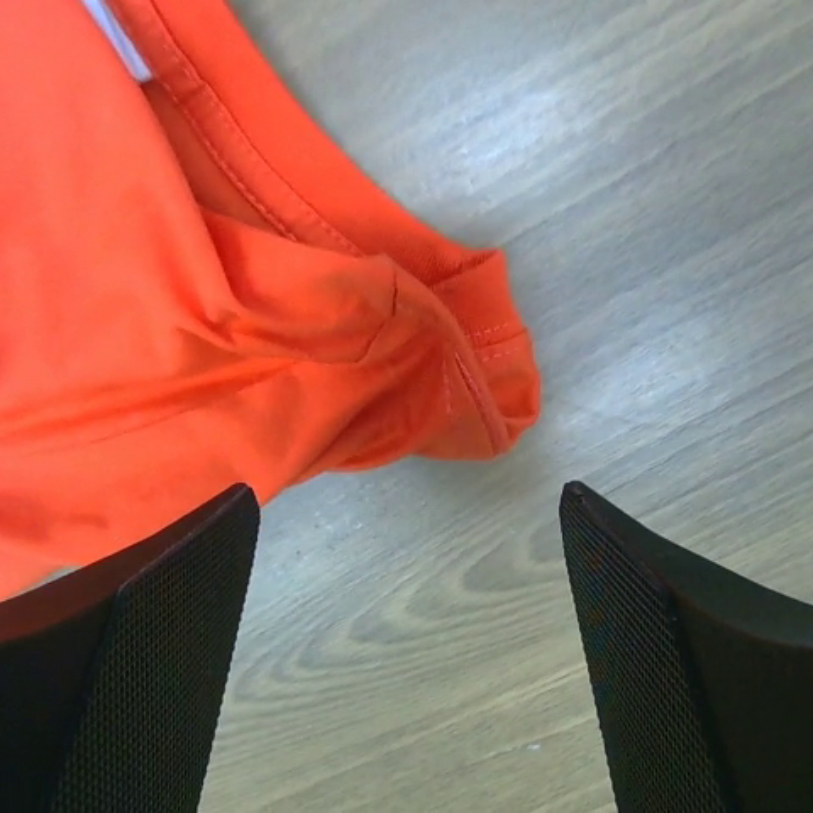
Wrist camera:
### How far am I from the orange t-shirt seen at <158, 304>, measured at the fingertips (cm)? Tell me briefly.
The orange t-shirt seen at <158, 304> is 8.2cm away.

